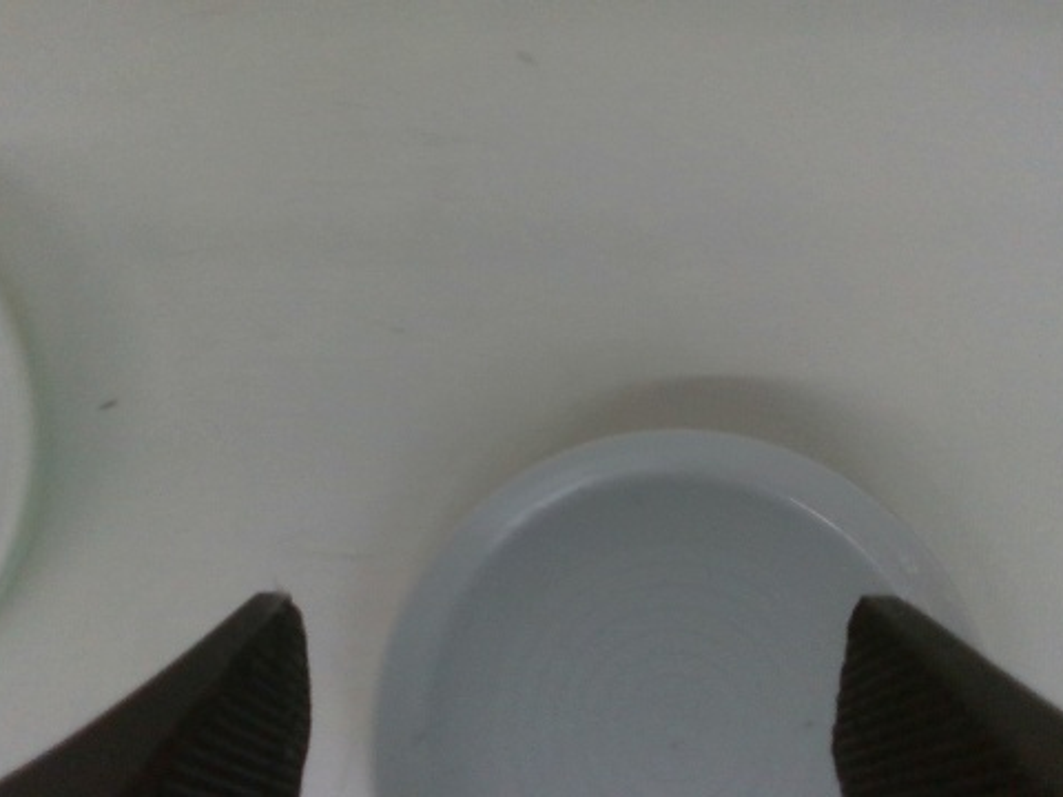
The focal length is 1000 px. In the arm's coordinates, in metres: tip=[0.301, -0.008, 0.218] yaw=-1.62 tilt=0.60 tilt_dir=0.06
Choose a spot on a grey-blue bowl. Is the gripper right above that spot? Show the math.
Grey-blue bowl: at (669, 609)
Where the gripper would land: (593, 662)
Error right in the image: about 0.024 m
Error up in the image: about 0.016 m
Image right, in the arm's axes = (cos(yaw), sin(yaw)) = (cos(-1.62), sin(-1.62)) = (-0.049, -0.999)
Image up, in the arm's axes = (-sin(yaw), cos(yaw)) = (0.999, -0.049)
Move = error right * image right + error up * image up = 0.024 * (-0.049, -0.999) + 0.016 * (0.999, -0.049) = (0.015, -0.025) m
New position = tip + move = (0.301, -0.008) + (0.015, -0.025) = (0.316, -0.033) m
Distance to move = sqrt(0.015^2 + (-0.025)^2) = 0.029 m
Lined up (within 0.02 m)? 0.029 >= 0.02, so no
